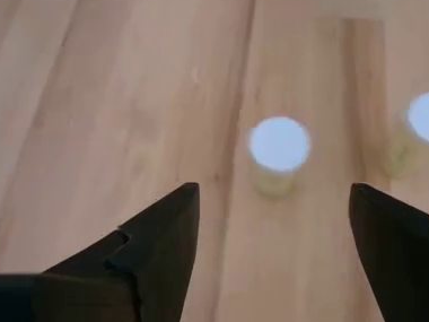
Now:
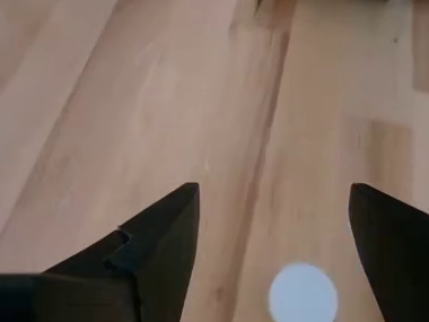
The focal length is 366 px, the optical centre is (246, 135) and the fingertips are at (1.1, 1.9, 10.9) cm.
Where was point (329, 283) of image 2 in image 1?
[303, 132]
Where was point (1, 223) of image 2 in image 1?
[19, 145]
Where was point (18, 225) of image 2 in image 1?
[34, 145]
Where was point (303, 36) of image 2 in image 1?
out of view
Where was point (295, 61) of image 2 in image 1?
out of view
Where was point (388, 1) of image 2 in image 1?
out of view
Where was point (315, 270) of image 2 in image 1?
[293, 123]
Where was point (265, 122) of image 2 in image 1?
[245, 35]
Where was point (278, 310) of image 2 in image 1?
[259, 153]
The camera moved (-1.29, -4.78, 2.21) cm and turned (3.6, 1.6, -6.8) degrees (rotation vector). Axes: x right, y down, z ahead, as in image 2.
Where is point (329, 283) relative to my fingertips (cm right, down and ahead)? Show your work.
Match in image 1: (303, 132)
Lens distortion: small
With the camera's turn undone = (303, 132) rotated by (-3.6, -1.6, 6.8) degrees = (291, 161)
Shift in y = 161 - 283 = -122 px
Pixels from centre = 161 - 135 = 26 px
Depth = (focal length * move down - pixels from centre * move ahead) / shift = (366 * (-4.78) - 26 * 2.21) / (-122) = (-1749.48 - 57.46) / (-122) = -1806.94 / (-122) = 14.8 cm
Right of the camera = (x - centre x) * depth / focal length = (329 - 246) * 14.8 / 366 = 3.4 cm
Down from the camera = (y - centre y) * depth / focal length = (283 - 135) * 14.8 / 366 = 6.0 cm
Offset = (right, down, depth) - fingertips = (3.4, 6.0, 14.8) - (1.1, 1.9, 10.9) = (2.3, 4.1, 3.9) cm
Would closing now pinch that exact spot? no
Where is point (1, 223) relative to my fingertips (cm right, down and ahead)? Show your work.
Match in image 1: (19, 145)
Lens distortion: small
With the camera's turn undone = (19, 145) rotated by (-3.6, -1.6, 6.8) degrees = (3, 140)
Shift in y = 140 - 223 = -83 px
Pixels from centre = 140 - 135 = 5 px
Depth = (focal length * move down - pixels from centre * move ahead) / shift = (366 * (-4.78) - 5 * 2.21) / (-83) = (-1749.48 - 11.05) / (-83) = -1760.53 / (-83) = 21.2 cm
Right of the camera ≈ -14.4 cm
Down from the camera ≈ 5.2 cm
Offset = (right, down, depth) - fingertips = (-14.4, 5.2, 21.2) - (1.1, 1.9, 10.9) = (-15.5, 3.3, 10.3) cm
Would closing now pinch that exact spot? no
